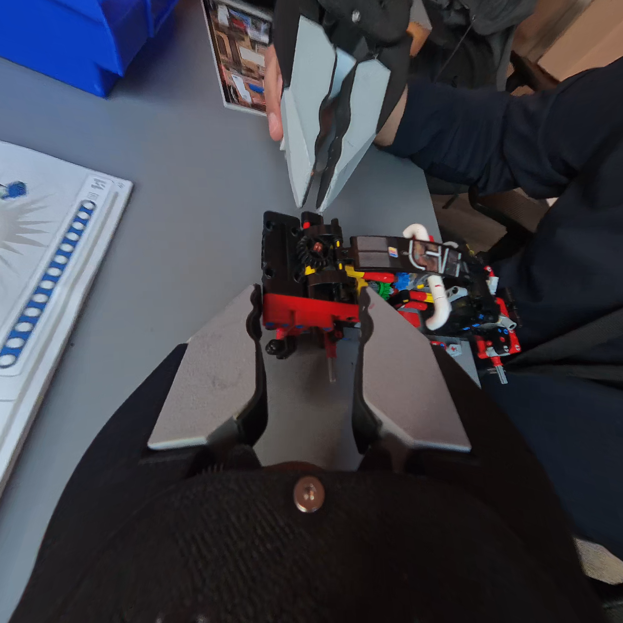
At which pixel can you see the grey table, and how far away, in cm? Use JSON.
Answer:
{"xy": [185, 168], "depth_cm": 20.1}

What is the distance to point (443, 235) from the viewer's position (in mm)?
437

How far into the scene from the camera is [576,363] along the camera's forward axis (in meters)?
0.221

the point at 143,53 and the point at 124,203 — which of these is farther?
the point at 143,53

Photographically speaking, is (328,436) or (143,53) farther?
(143,53)

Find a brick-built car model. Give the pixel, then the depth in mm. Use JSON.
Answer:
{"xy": [371, 256], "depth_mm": 152}

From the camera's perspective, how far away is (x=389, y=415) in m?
0.068

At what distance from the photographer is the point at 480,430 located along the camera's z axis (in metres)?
0.065

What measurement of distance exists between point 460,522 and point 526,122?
16.49 inches

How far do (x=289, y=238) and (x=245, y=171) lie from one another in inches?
4.41

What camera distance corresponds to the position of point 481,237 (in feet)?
5.091

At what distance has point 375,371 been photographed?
0.081 metres

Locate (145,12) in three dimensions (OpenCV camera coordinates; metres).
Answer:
(-0.120, -0.216, 0.189)

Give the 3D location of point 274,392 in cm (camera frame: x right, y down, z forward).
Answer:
(-2.3, 5.0, 16.2)

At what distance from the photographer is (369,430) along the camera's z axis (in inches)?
2.80

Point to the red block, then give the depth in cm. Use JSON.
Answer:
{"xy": [303, 311], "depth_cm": 13.7}

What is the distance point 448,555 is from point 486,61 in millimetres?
1144

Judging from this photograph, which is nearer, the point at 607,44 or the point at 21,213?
the point at 21,213

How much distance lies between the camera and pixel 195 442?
0.062 metres

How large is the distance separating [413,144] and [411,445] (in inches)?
13.69
